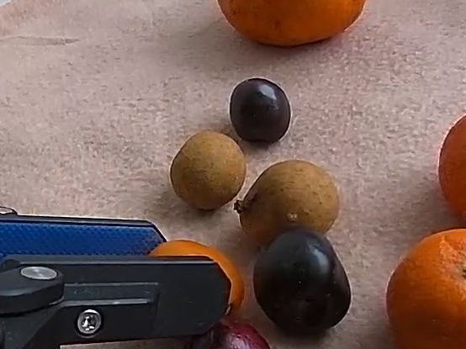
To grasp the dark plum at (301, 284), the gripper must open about 0.9 in.
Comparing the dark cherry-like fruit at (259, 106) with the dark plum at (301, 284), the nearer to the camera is the dark plum.
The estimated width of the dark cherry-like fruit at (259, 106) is 0.9 in.
